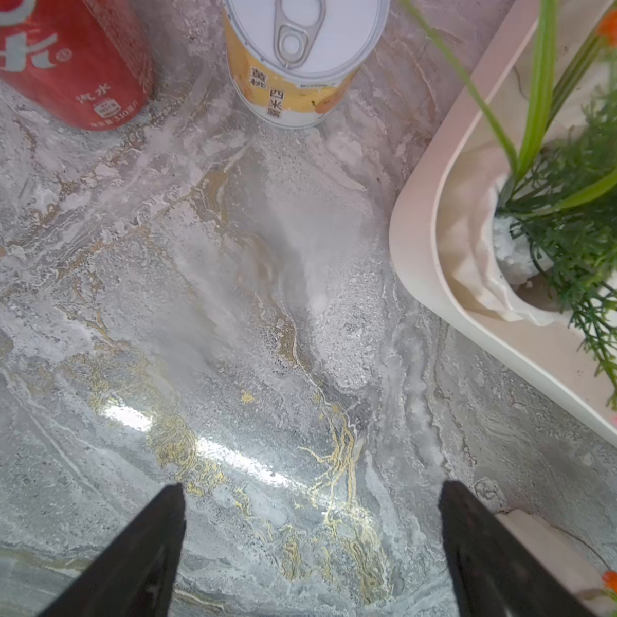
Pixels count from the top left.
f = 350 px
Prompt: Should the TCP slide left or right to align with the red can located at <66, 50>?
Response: Left

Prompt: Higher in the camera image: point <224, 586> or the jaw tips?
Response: The jaw tips

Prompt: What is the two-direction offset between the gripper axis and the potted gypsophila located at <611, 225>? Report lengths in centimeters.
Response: Right 10 centimeters / up 6 centimeters

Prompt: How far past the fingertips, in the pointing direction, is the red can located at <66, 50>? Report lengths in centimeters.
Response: 8 centimeters

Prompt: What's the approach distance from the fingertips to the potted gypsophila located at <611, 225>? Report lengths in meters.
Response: 0.06 meters

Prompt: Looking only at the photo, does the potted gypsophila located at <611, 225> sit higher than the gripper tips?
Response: Yes

